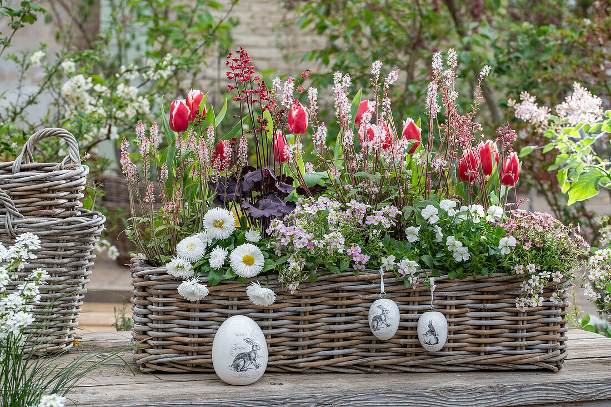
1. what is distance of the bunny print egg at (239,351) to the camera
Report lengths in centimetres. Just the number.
90.4
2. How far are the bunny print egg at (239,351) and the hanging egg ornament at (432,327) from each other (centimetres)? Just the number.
27.3
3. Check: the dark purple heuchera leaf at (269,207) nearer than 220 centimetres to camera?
Yes
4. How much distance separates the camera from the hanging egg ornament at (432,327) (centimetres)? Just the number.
95.5
